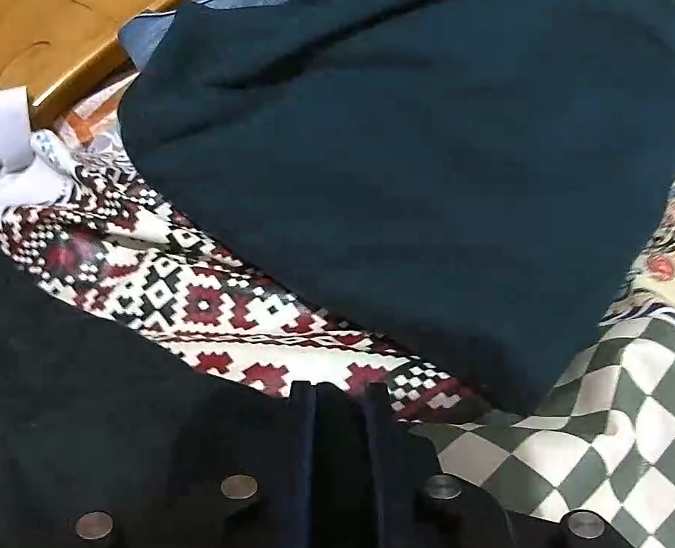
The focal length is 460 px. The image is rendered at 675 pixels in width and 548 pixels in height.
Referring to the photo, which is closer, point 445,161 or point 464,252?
point 464,252

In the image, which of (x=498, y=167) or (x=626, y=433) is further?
(x=498, y=167)

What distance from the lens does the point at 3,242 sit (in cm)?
19.4

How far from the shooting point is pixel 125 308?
0.188 m

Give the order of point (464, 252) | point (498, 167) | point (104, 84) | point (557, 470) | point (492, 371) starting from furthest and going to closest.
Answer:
point (104, 84) > point (498, 167) > point (464, 252) > point (492, 371) > point (557, 470)

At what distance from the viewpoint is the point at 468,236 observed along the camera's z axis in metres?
0.164

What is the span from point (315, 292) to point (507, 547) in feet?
0.395

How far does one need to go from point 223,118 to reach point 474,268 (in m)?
0.130

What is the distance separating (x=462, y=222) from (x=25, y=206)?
0.681ft

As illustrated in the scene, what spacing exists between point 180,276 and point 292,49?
0.384 feet

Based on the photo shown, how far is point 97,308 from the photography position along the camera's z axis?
18.9 centimetres

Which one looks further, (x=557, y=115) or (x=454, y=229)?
(x=557, y=115)

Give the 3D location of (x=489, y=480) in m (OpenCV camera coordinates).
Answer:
(0.035, 0.048, 0.096)

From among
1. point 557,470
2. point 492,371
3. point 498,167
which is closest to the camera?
point 557,470

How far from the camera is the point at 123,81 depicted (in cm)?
33.3

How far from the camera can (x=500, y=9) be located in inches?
7.96

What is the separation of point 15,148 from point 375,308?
0.314m

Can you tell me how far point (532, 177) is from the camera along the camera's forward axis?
17.9cm

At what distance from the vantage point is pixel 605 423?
10.4 centimetres

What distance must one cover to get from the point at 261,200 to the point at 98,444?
4.49 inches

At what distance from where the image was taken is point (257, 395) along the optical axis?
129 mm

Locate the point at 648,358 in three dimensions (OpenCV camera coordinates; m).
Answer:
(0.091, 0.024, 0.112)

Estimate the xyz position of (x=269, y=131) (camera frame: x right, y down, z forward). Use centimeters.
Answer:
(-3.0, -6.3, 19.7)
